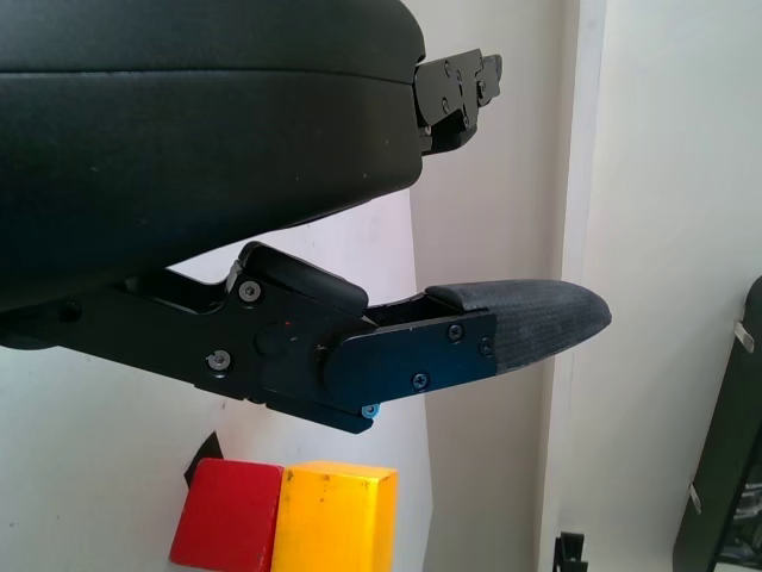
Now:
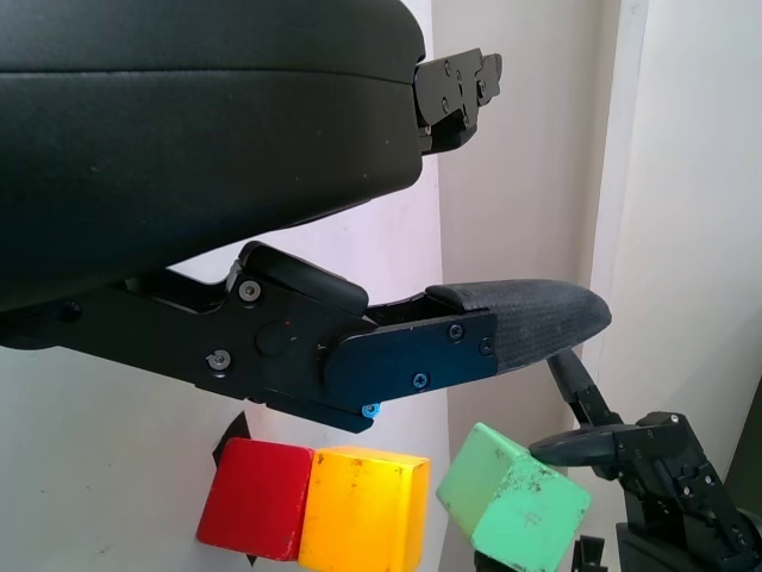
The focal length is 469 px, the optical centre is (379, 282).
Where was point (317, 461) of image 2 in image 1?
[286, 478]
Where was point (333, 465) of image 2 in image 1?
[302, 481]
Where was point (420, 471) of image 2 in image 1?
[387, 483]
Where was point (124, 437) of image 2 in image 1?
[92, 467]
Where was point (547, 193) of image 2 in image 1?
[516, 200]
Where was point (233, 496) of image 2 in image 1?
[205, 516]
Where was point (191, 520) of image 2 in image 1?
[163, 542]
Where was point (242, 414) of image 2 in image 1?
[213, 434]
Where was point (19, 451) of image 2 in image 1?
out of view
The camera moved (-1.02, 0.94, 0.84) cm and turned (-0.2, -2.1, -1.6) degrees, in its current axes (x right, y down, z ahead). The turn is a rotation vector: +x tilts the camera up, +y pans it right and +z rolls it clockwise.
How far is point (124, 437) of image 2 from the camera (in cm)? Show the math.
Same point in image 1: (92, 467)
Lens distortion: small
With the camera's turn undone = (92, 467) rotated by (0.2, 2.1, 1.6) degrees = (111, 454)
Shift in y = 454 - 437 = 17 px
Pixels from centre = 454 - 282 = 172 px
Depth = (focal length * move down - pixels from centre * move ahead) / shift = (469 * 0.94 - 172 * 0.84) / 17 = (440.86 - 144.48) / 17 = 296.38 / 17 = 17.4 cm
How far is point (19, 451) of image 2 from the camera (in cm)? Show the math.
Same point in image 1: out of view, so can't triangulate
Estimated depth: about 13.8 cm
